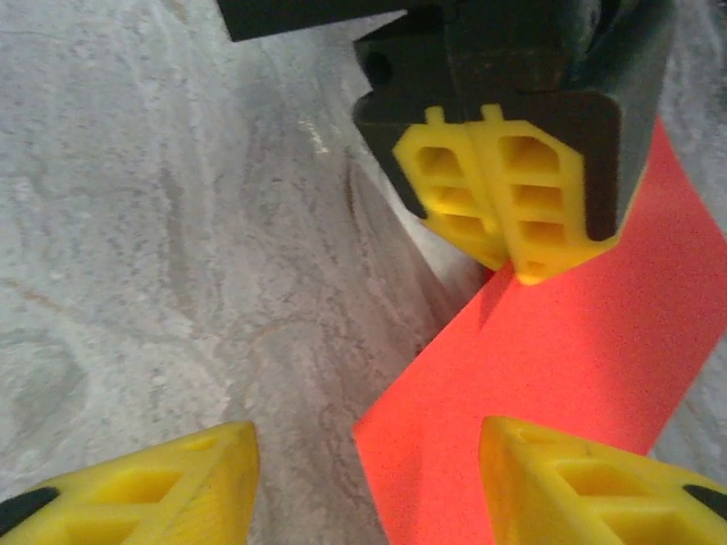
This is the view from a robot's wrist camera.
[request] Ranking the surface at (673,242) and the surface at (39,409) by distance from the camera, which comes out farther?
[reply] surface at (673,242)
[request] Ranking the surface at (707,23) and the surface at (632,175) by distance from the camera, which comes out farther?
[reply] surface at (707,23)
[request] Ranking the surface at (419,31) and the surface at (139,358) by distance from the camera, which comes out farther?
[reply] surface at (139,358)
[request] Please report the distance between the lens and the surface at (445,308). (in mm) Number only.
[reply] 151
